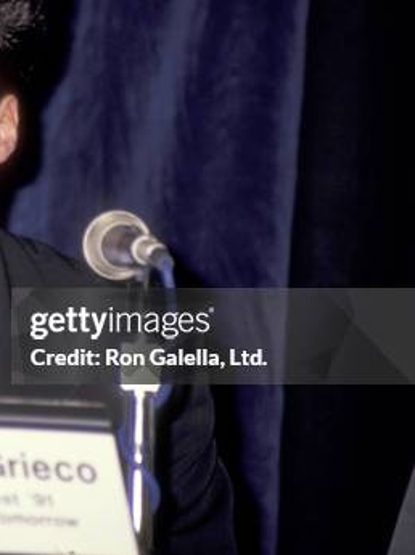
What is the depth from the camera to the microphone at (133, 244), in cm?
237.6
